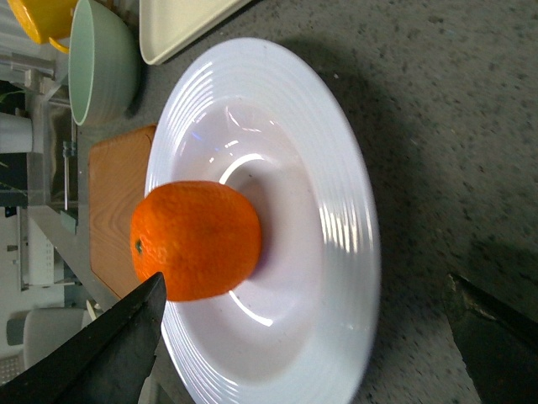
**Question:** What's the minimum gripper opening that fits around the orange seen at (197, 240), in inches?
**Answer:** 2.9 in.

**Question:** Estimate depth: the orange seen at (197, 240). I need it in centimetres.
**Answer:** 16.7 cm.

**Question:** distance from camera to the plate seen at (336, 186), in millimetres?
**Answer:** 126 mm.

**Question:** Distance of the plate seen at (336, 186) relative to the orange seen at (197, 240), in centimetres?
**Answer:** 7.7 cm.

